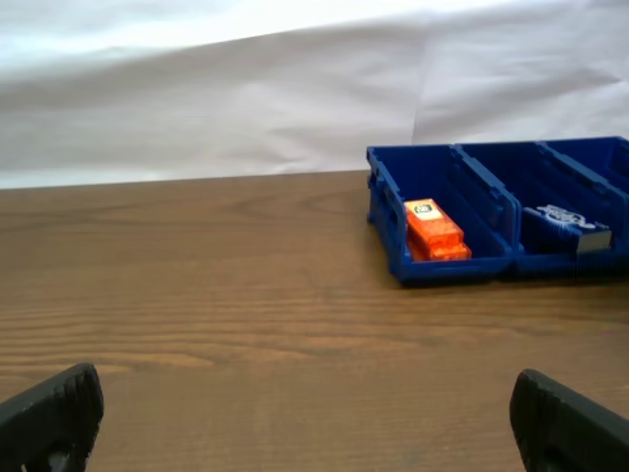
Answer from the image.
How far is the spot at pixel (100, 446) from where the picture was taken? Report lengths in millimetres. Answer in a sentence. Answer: Looking through the camera, the spot at pixel (100, 446) is about 260 millimetres away.
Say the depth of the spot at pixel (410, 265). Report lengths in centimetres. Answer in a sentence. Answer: From the viewpoint of this photo, the spot at pixel (410, 265) is 37.1 centimetres away.
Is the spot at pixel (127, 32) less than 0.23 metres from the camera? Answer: Nope
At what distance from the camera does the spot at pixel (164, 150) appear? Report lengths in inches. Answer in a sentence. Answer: Measured from the camera, the spot at pixel (164, 150) is 23.2 inches away.
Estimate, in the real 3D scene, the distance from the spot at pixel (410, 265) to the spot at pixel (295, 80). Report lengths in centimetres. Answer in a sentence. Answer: The direct distance between the spot at pixel (410, 265) and the spot at pixel (295, 80) works out to 31.4 centimetres.
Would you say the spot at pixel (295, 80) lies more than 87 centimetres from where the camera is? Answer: Nope
